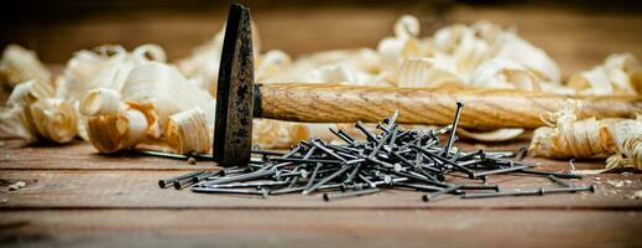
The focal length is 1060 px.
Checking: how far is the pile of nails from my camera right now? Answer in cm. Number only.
67.7
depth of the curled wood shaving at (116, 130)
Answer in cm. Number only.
77.8
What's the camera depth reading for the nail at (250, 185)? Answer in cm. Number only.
65.7
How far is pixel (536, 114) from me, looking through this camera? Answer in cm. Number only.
78.8
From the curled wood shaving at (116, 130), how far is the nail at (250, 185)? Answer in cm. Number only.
16.4
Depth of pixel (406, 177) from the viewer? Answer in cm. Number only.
66.4
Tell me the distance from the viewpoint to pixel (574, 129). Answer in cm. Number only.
75.4
